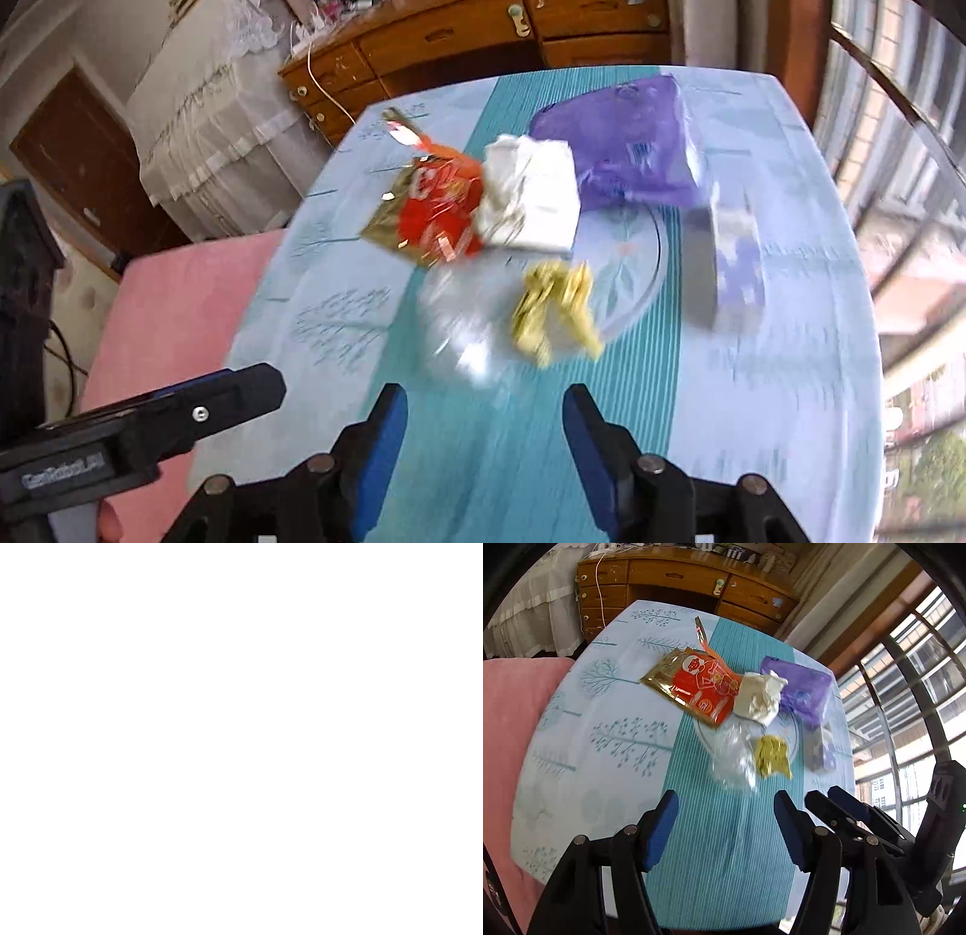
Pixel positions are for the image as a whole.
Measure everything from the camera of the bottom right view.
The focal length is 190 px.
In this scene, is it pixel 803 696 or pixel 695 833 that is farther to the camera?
pixel 803 696

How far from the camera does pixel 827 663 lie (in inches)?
25.65

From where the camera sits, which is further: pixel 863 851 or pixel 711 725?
pixel 711 725

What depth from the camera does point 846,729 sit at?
41.2cm

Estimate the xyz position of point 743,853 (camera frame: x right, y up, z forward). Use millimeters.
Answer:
(28, -149, 228)

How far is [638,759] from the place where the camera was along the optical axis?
0.753ft

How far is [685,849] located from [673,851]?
16mm

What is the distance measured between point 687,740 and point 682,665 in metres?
0.13

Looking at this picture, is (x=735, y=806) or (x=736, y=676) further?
(x=736, y=676)

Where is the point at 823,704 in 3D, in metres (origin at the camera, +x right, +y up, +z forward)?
(0.181, 0.077, 0.297)

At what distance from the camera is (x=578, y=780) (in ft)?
0.62

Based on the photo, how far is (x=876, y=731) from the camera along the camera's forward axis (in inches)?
48.12

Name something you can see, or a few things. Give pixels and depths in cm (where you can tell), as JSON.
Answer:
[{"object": "pink cushion", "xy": [513, 730]}, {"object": "crumpled white tissue", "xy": [761, 697], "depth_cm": 24.8}, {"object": "wooden dresser", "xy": [676, 582]}, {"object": "table", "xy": [583, 784], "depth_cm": 19.0}, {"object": "clear glass plate", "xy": [796, 736]}, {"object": "yellow-green crumpled wrapper", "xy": [771, 756], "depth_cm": 25.5}]

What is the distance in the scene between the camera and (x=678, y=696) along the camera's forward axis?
0.901 ft

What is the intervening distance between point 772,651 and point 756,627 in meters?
0.53

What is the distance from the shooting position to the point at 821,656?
68.2cm

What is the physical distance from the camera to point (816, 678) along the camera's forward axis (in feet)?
0.94

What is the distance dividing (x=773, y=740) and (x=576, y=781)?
0.922 ft
